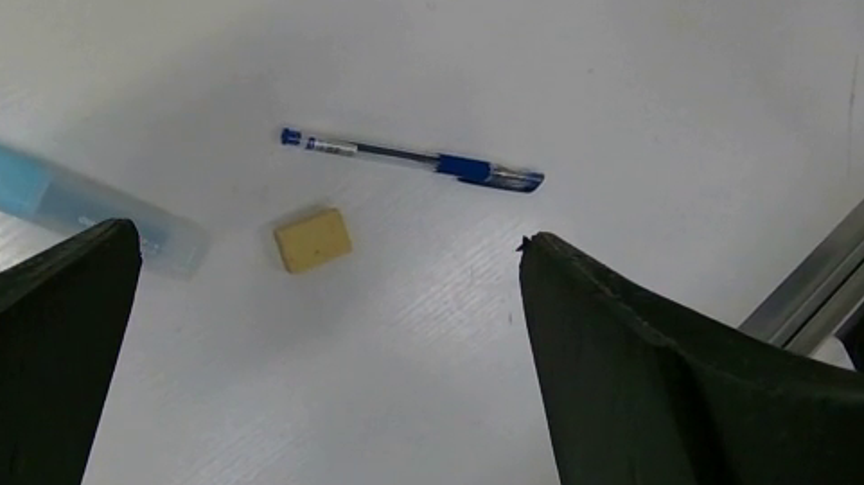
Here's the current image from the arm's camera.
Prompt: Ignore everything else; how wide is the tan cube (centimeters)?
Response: 2.3

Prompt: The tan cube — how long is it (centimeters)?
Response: 3.3

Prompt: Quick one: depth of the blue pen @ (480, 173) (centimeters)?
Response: 37.5

